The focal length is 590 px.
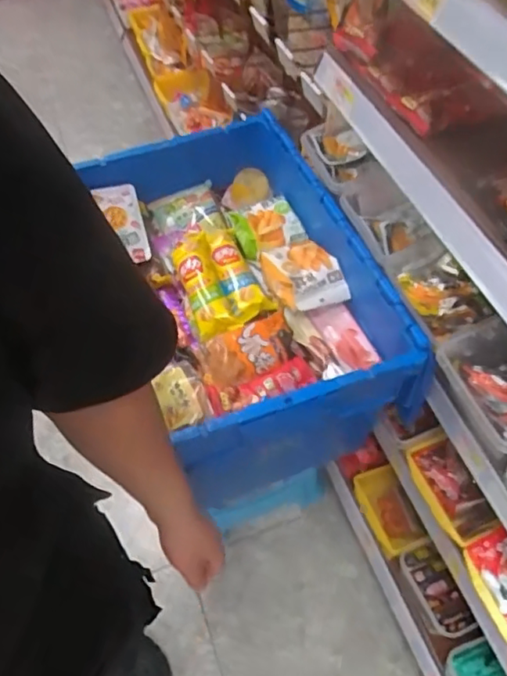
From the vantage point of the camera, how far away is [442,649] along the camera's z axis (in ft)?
3.542

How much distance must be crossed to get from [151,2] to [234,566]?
191.5cm

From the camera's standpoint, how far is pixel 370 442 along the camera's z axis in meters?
1.211

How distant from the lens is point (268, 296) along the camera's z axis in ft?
3.151

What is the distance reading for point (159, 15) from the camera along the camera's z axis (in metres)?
2.067

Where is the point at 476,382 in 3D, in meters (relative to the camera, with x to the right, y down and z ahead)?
(0.288, 0.057, 0.767)

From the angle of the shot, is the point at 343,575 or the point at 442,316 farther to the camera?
the point at 343,575

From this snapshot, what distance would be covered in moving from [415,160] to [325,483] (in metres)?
0.915

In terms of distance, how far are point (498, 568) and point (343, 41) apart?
2.592 ft

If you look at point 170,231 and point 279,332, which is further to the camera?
point 170,231

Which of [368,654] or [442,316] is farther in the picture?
[368,654]

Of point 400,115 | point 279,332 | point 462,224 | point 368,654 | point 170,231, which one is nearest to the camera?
point 462,224

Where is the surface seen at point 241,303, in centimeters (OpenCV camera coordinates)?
(-2.0, -5.5, 95.3)

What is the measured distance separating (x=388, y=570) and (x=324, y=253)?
65.3 centimetres

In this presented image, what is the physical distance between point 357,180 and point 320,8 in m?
0.491

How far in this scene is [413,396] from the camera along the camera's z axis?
852 millimetres

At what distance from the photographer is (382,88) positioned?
790mm

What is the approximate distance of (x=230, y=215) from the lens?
1.049m

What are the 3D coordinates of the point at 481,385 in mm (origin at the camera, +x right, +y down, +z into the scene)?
(292, 61, 762)

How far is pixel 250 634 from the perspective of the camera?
125.7 centimetres

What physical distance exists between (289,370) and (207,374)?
0.117m

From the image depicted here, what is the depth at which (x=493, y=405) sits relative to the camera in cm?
74.0

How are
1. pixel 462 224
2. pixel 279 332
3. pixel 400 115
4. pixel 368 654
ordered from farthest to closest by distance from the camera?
pixel 368 654 → pixel 279 332 → pixel 400 115 → pixel 462 224
